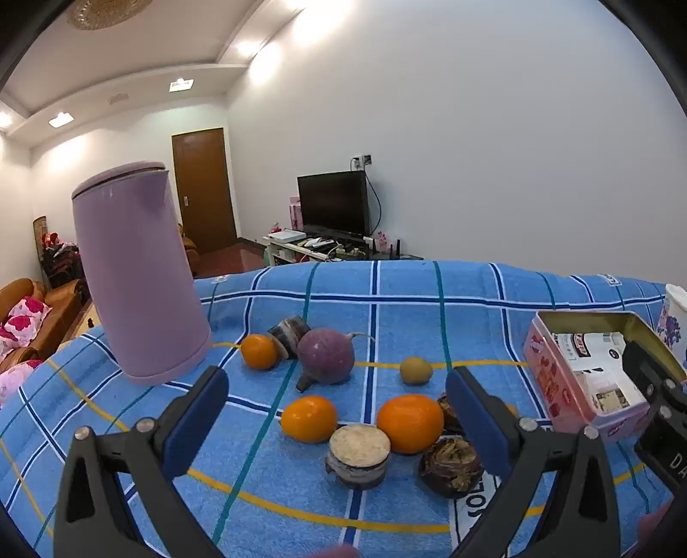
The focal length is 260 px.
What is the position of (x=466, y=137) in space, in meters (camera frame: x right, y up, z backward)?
(0.676, 0.809, -1.059)

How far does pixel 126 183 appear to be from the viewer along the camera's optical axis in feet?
0.548

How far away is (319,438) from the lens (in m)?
0.169

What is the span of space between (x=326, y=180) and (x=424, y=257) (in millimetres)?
908

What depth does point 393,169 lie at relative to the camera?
1507mm

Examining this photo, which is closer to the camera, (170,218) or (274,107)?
(170,218)

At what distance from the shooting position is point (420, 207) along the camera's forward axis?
1.454 meters

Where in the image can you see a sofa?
[60, 319]

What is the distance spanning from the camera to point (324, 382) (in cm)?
22.5

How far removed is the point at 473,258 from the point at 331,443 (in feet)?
4.603

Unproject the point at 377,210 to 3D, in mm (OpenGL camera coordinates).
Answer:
(282, 571, -1732)

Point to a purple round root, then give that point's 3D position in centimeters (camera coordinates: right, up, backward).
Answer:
(326, 360), at (-0.8, -5.5, -21.2)

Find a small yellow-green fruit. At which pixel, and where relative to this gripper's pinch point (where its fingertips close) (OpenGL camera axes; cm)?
(415, 370), offset (7.0, -3.2, -8.6)

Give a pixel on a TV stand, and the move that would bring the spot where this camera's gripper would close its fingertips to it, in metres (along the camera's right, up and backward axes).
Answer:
(335,247), offset (-0.004, 0.355, -1.644)

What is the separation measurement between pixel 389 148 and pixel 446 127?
0.432 metres

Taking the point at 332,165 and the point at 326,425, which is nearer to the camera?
the point at 326,425

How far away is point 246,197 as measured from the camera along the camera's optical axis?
3512 mm

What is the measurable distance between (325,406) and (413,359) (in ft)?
0.299

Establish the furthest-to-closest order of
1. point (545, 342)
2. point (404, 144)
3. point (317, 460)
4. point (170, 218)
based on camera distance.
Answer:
point (404, 144) → point (170, 218) → point (545, 342) → point (317, 460)

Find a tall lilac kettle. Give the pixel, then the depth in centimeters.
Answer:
(137, 274), 20.0 centimeters

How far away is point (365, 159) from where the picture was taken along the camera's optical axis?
64.24 inches

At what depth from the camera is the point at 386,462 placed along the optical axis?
13.1 centimetres
